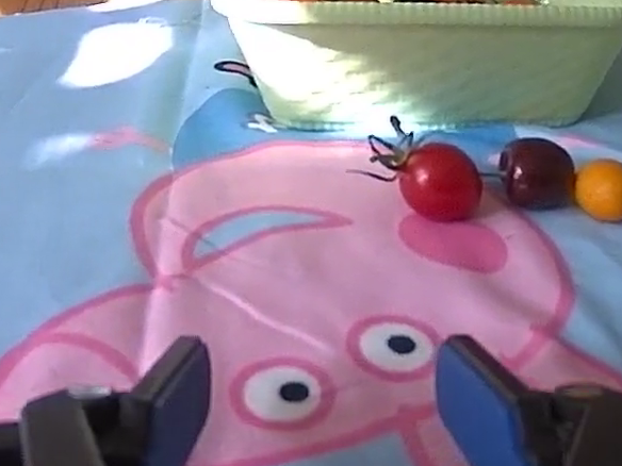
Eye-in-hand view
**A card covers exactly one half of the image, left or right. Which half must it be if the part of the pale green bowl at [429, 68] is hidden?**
Right.

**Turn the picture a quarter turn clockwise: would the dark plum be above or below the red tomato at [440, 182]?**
Below.

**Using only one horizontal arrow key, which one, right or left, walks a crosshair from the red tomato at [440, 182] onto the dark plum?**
Right.

